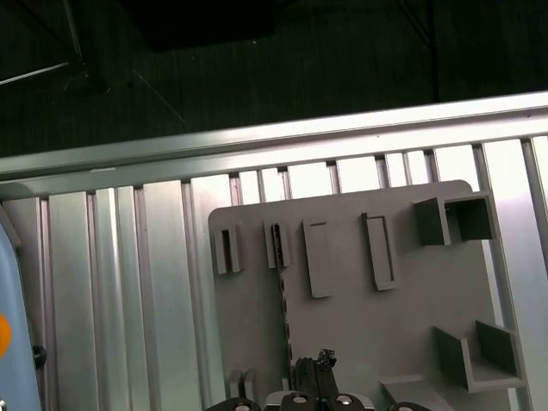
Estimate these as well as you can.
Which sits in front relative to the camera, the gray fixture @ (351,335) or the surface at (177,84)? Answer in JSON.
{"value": "gray fixture @ (351,335)"}

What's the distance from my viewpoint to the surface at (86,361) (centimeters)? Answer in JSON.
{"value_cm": 26.3}

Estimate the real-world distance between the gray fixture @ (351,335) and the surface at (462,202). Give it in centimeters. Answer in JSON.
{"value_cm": 13.0}

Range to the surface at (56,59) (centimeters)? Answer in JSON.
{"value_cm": 113.0}

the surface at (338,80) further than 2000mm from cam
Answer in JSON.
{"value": false}

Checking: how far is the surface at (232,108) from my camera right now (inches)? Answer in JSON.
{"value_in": 42.5}

